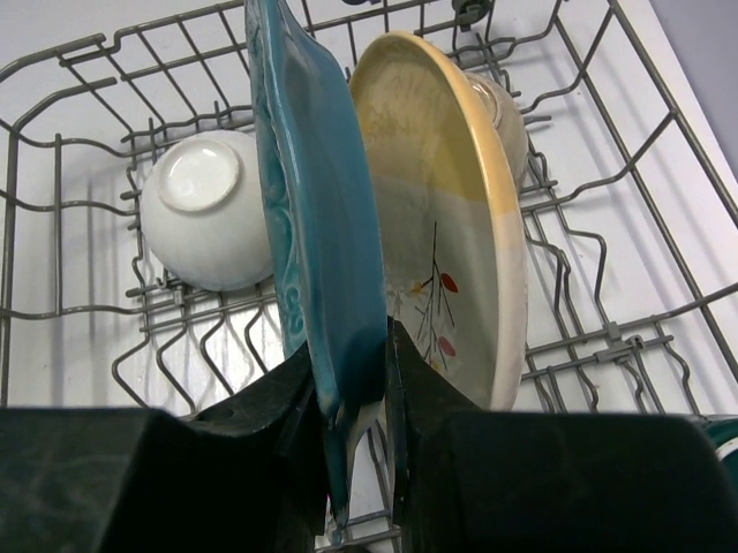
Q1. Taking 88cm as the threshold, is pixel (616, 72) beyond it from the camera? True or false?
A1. false

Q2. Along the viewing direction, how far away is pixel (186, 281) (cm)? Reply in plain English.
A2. The depth is 32.3cm.

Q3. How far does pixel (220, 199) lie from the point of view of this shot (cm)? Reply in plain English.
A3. It's 28.0cm away.

